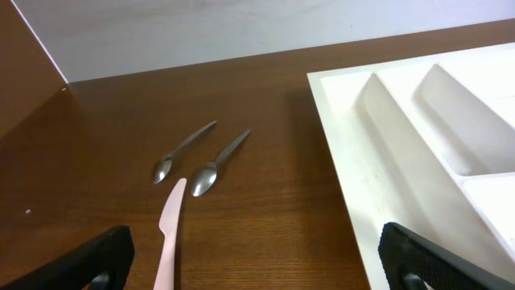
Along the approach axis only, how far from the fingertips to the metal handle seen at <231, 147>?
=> Estimated 26 centimetres.
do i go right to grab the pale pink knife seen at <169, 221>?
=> no
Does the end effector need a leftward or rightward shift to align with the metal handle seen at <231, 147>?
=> left
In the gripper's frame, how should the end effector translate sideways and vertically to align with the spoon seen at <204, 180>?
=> To line the gripper up with the spoon seen at <204, 180> in its own frame, it should move 7 centimetres to the left and 11 centimetres down.
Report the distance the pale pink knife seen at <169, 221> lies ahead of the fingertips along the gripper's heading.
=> 15 centimetres or so.
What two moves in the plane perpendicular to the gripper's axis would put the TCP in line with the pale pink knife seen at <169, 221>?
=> Shift 10 centimetres to the left and 13 centimetres down.
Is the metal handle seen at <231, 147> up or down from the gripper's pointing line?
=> In the gripper frame, pointing straight at the metal handle seen at <231, 147> requires the gripper to move down.
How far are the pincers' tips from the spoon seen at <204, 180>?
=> 23 centimetres.
